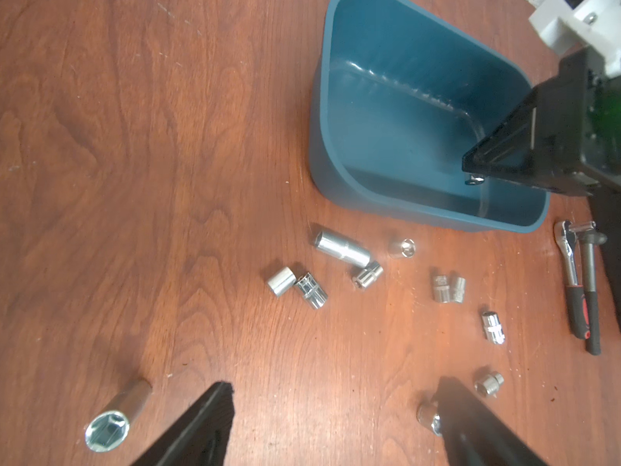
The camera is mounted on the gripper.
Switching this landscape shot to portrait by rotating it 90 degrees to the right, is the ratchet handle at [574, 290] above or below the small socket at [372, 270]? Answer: Below
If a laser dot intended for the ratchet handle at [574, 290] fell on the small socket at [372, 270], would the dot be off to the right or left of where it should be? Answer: Left
